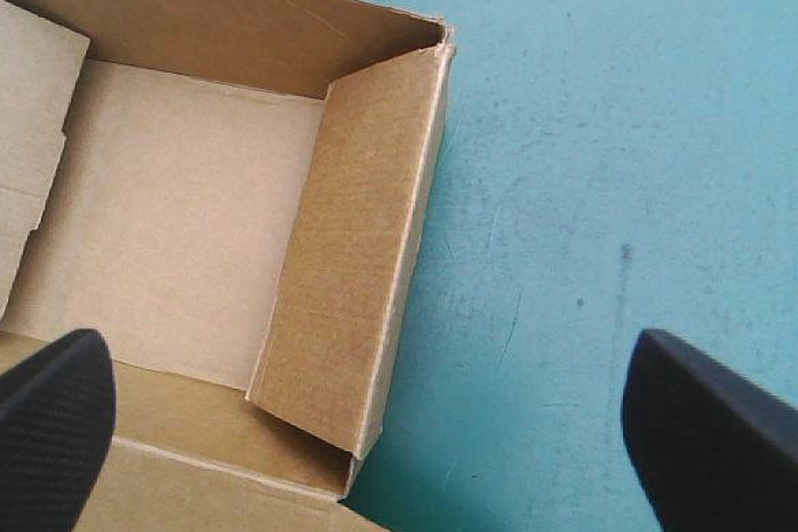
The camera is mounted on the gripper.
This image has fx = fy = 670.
Query: Tell me whether the jaws would still fall short of the box @ (234,145) once pushed 50 cm along their axis.
a. No b. Yes
Result: a
Query: Operator question: is the box @ (234,145) to the gripper's left in this view?
a. Yes b. No
Result: a
